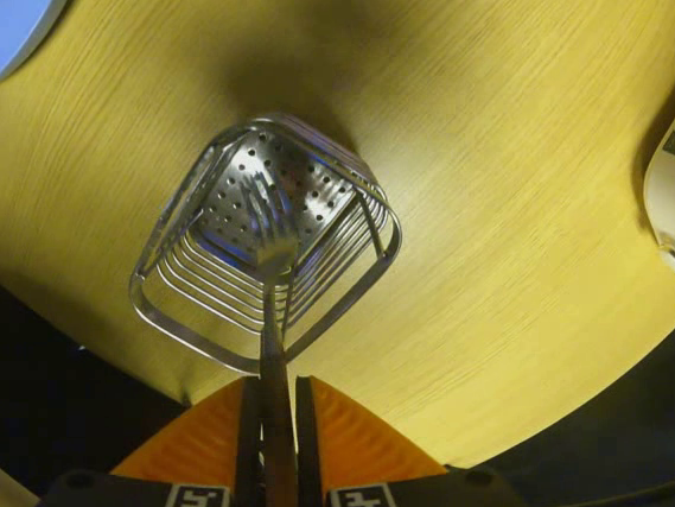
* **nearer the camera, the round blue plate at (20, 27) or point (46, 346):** the round blue plate at (20, 27)
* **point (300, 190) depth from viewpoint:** 21.6 centimetres
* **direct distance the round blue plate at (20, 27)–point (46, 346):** 30.1 centimetres
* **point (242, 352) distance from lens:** 28.1 centimetres
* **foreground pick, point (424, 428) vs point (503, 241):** point (503, 241)
